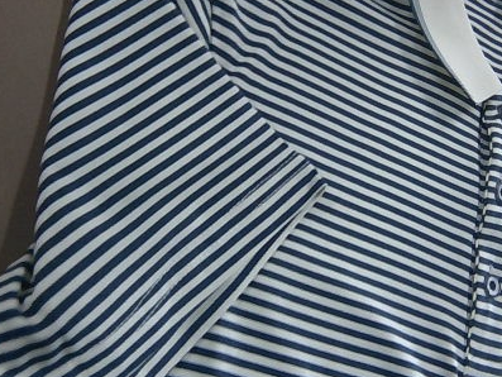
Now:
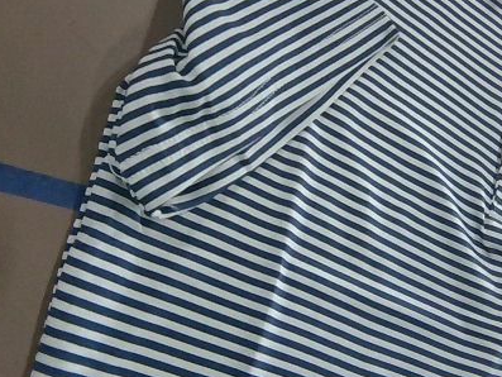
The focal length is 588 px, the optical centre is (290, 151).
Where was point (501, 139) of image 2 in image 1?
[470, 276]
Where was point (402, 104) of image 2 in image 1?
[340, 262]
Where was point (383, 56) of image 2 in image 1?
[312, 208]
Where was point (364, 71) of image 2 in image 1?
[289, 232]
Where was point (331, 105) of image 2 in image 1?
[250, 284]
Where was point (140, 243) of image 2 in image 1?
out of view
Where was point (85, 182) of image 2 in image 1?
out of view
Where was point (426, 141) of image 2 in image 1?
[375, 298]
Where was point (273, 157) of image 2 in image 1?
[178, 366]
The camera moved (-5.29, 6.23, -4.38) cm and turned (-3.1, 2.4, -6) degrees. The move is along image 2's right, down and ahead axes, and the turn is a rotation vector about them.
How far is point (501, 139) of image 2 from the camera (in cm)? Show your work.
Same point in image 1: (470, 276)
Lens distortion: small
Corrected for the turn = (470, 276) rotated by (3.1, -2.4, 6) degrees = (430, 258)
Parallax in y = 258 - 139 = 119 px
Pixels from centre = 258 - 151 = 107 px
Depth = (focal length × move down - pixels from centre × move ahead) / parallax = (588 × 6.23 - 107 × (-4.38)) / 119 = (3663.24 - (-468.66)) / 119 = 4131.9 / 119 = 34.7 cm
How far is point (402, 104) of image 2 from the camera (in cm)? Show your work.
Same point in image 1: (340, 262)
Lens distortion: small
Corrected for the turn = (340, 262) rotated by (3.1, -2.4, 6) degrees = (305, 232)
Parallax in y = 232 - 104 = 128 px
Pixels from centre = 232 - 151 = 81 px
Depth = (focal length × move down - pixels from centre × move ahead) / parallax = (588 × 6.23 - 81 × (-4.38)) / 128 = (3663.24 - (-354.78)) / 128 = 4018.02 / 128 = 31.4 cm
